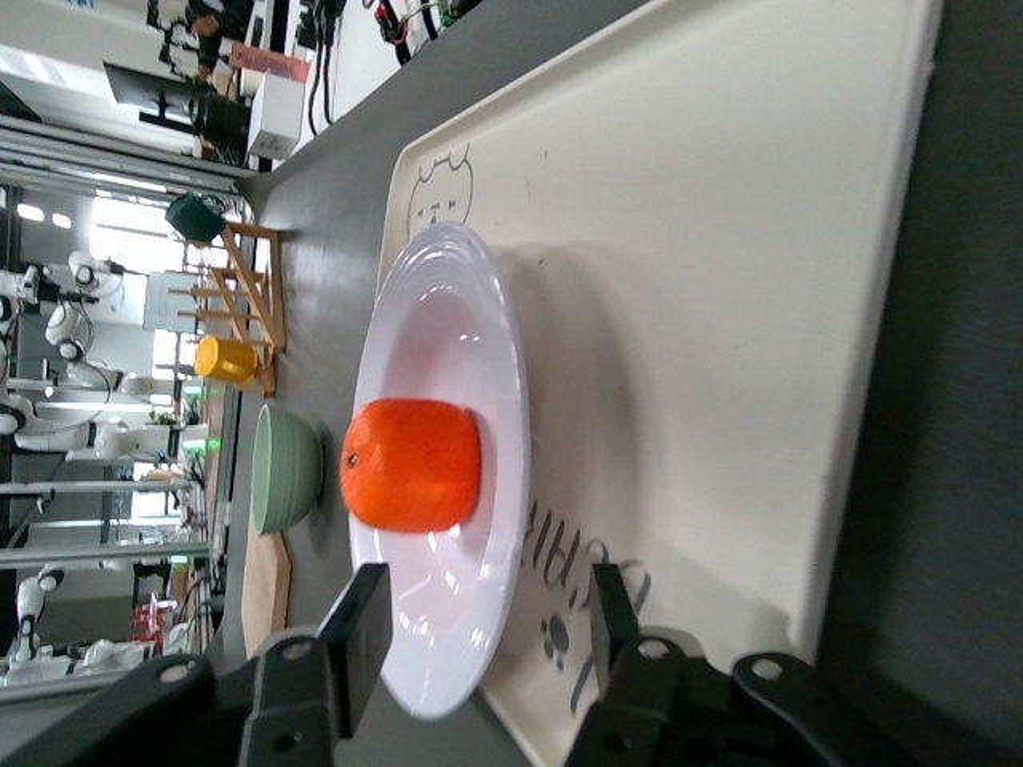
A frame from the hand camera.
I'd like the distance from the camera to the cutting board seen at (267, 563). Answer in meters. 0.812 m
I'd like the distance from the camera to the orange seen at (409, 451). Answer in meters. 0.276 m
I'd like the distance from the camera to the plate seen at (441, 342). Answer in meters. 0.329 m
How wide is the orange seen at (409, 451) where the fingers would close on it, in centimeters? 6.5 cm
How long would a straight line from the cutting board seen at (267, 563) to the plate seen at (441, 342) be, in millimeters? 619 mm
